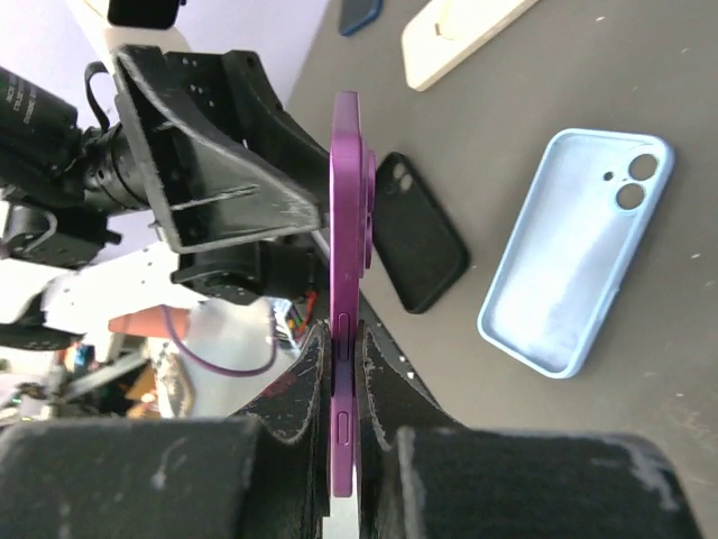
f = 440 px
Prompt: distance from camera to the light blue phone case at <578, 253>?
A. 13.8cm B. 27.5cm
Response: B. 27.5cm

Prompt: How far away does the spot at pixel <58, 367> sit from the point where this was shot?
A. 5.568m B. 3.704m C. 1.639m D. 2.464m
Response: D. 2.464m

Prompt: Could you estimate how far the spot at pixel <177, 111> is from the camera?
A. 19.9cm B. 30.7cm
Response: A. 19.9cm

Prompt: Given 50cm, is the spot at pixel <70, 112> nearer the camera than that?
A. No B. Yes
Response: B. Yes

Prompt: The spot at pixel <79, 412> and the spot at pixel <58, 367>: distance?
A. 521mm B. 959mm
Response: A. 521mm

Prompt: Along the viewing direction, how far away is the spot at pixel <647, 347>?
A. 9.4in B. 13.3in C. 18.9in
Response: A. 9.4in

